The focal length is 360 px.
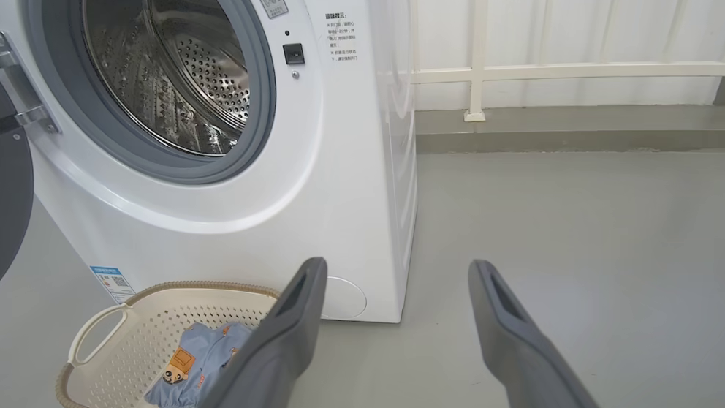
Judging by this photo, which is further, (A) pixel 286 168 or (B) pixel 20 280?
(B) pixel 20 280

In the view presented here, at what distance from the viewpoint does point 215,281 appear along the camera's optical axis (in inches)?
24.51

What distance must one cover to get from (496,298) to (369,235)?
1.370 feet

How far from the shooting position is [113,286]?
0.695m

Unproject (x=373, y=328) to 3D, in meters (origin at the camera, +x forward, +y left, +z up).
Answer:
(0.621, -0.019, -0.213)

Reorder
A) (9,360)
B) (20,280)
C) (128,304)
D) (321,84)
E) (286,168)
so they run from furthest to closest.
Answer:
(20,280)
(9,360)
(128,304)
(286,168)
(321,84)

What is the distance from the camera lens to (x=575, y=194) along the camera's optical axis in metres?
0.889

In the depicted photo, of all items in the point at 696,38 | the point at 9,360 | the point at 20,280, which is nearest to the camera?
the point at 9,360

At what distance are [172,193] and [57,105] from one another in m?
0.180

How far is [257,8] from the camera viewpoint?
0.385 meters

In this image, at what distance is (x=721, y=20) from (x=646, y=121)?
341mm

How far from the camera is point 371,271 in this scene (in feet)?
1.777

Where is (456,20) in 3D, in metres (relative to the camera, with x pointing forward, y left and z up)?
(1.109, -0.290, 0.568)

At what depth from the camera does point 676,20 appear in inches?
37.83

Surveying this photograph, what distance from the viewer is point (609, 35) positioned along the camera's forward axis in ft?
3.360

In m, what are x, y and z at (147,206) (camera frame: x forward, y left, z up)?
(0.576, 0.329, -0.004)

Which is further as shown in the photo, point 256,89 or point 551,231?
point 551,231

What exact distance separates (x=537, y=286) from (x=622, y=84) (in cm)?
91.7

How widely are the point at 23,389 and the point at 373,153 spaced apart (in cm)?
71.9

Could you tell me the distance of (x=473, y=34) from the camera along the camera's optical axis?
3.663 feet

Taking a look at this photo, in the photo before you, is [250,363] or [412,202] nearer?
[250,363]

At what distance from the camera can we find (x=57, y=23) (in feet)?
1.477

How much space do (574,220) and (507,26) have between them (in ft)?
2.175
